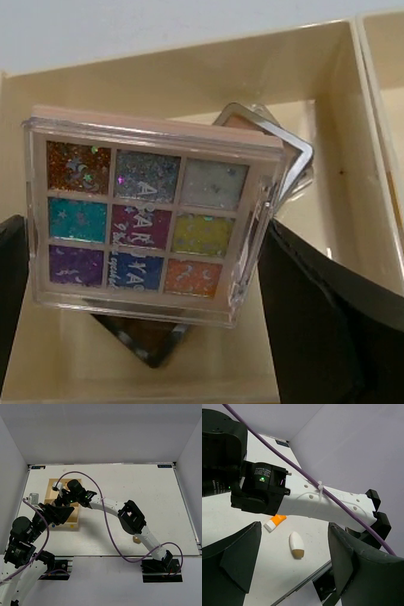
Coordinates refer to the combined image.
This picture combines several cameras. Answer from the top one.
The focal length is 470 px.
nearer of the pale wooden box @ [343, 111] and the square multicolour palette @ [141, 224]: The square multicolour palette
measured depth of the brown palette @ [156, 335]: 22.3 cm
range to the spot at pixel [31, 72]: 21.6 cm
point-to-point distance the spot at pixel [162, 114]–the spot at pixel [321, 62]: 9.2 cm
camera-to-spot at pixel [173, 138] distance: 12.1 cm
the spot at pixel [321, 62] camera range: 22.7 cm
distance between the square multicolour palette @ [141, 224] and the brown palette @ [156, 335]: 10.4 cm
